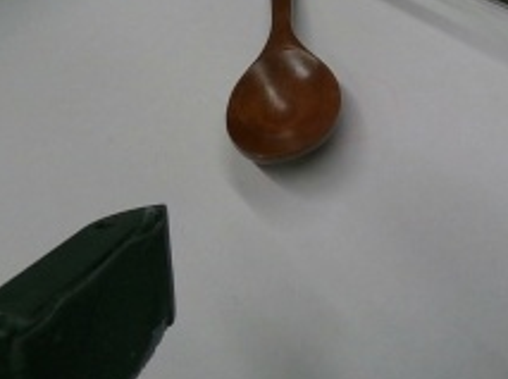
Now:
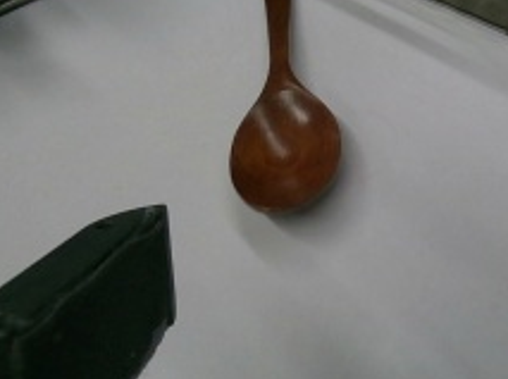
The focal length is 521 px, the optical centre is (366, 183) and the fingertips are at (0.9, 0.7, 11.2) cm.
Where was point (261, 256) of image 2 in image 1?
[253, 207]
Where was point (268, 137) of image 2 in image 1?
[267, 92]
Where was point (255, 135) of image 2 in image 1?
[254, 90]
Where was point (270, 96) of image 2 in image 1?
[271, 55]
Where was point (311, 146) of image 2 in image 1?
[309, 104]
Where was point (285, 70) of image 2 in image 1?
[287, 33]
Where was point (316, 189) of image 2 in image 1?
[312, 141]
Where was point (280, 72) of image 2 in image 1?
[281, 34]
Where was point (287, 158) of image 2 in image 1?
[285, 113]
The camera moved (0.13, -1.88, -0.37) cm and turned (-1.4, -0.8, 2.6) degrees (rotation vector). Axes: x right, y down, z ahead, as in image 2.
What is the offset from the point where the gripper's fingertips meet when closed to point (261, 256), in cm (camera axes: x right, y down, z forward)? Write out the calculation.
Same point in image 1: (253, 207)
Lens distortion: small
Without the rotation = (253, 207) rotated by (1.4, 0.8, -2.6) degrees = (262, 199)
Shift in y = 199 - 256 = -57 px
Pixels from centre = 199 - 183 = 16 px
Depth = (focal length * move down - pixels from centre * move ahead) / shift = (521 * (-1.88) - 16 * (-0.37)) / (-57) = (-979.48 - (-5.92)) / (-57) = -973.56 / (-57) = 17.1 cm
Right of the camera = (x - centre x) * depth / focal length = (261 - 366) * 17.1 / 521 = -3.4 cm
Down from the camera = (y - centre y) * depth / focal length = (256 - 183) * 17.1 / 521 = 2.4 cm
From the fingertips = (right, down, depth) - fingertips = (-3.4, 2.4, 17.1) - (0.9, 0.7, 11.2) = (-4.3, 1.7, 5.9) cm
Between the fingers? no
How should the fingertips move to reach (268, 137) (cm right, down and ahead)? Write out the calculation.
Same point in image 1: (267, 92)
Lens distortion: small
Without the rotation = (267, 92) rotated by (1.4, 0.8, -2.6) degrees = (270, 84)
Shift in y = 84 - 137 = -53 px
Pixels from centre = 84 - 183 = -99 px
Depth = (focal length * move down - pixels from centre * move ahead) / shift = (521 * (-1.88) - (-99) * (-0.37)) / (-53) = (-979.48 - 36.63) / (-53) = -1016.11 / (-53) = 19.2 cm
Right of the camera = (x - centre x) * depth / focal length = (268 - 366) * 19.2 / 521 = -3.6 cm
Down from the camera = (y - centre y) * depth / focal length = (137 - 183) * 19.2 / 521 = -1.7 cm
From the fingertips = (right, down, depth) - fingertips = (-3.6, -1.7, 19.2) - (0.9, 0.7, 11.2) = (-4.5, -2.4, 8.0) cm
Between the fingers? no
